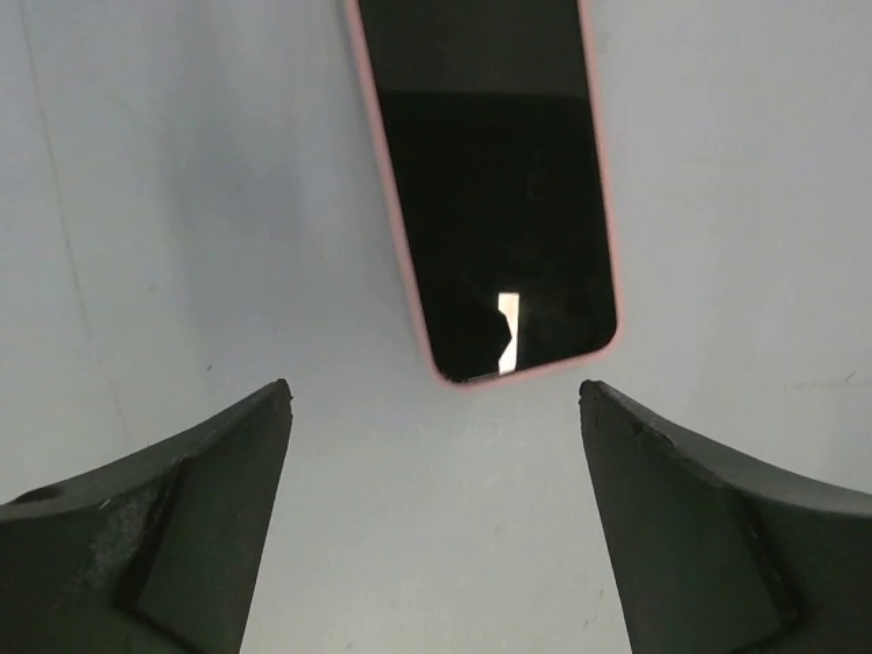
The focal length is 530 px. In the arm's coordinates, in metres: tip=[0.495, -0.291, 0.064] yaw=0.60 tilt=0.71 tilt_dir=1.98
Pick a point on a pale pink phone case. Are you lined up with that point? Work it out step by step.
Pale pink phone case: at (601, 150)
Where the gripper would land if it went straight down: (415, 357)
Error right in the image ~ 0.066 m
Error up in the image ~ 0.074 m
Image right, in the arm's axes = (cos(yaw), sin(yaw)) = (cos(0.60), sin(0.60)) = (0.825, 0.565)
Image up, in the arm's axes = (-sin(yaw), cos(yaw)) = (-0.565, 0.825)
Move = error right * image right + error up * image up = 0.066 * (0.825, 0.565) + 0.074 * (-0.565, 0.825) = (0.013, 0.098) m
Goal = tip + move = (0.495, -0.291) + (0.013, 0.098) = (0.508, -0.193) m
Distance to move = sqrt(0.013**2 + 0.098**2) = 0.099 m
Lined up (within 0.02 m)? 0.099 >= 0.02, so no
